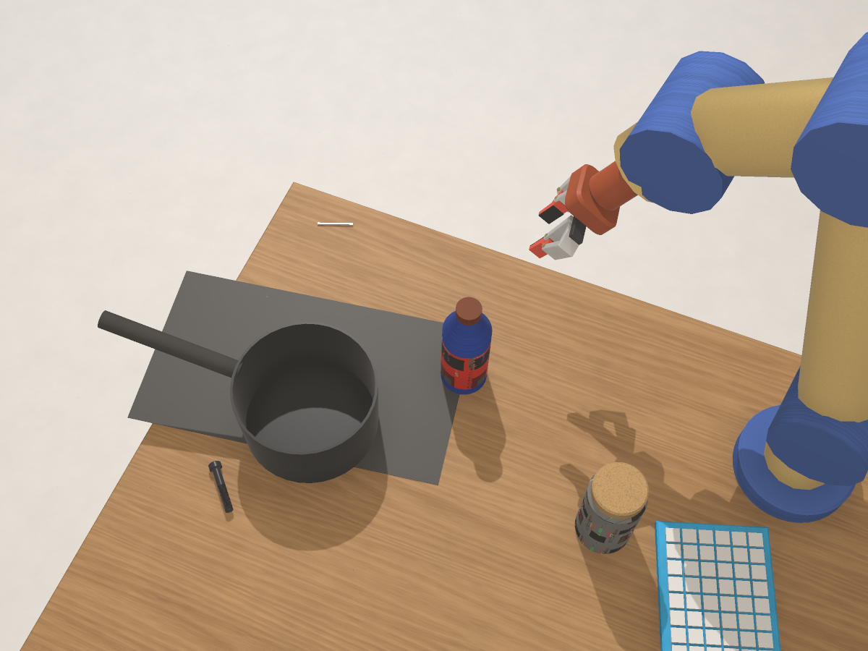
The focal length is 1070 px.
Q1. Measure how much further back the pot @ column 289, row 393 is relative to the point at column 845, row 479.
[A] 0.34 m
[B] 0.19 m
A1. B

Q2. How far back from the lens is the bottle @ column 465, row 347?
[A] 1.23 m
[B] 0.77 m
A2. A

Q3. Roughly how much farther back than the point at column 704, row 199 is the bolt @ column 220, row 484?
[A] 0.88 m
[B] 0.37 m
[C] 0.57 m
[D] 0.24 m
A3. D

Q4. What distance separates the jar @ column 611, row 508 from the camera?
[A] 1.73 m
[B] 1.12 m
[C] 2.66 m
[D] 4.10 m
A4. B

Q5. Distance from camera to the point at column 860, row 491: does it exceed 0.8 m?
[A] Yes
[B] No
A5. A

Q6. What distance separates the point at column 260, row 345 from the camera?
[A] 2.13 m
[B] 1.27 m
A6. B

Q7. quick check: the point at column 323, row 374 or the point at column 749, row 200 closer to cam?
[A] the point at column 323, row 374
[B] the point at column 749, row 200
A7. A

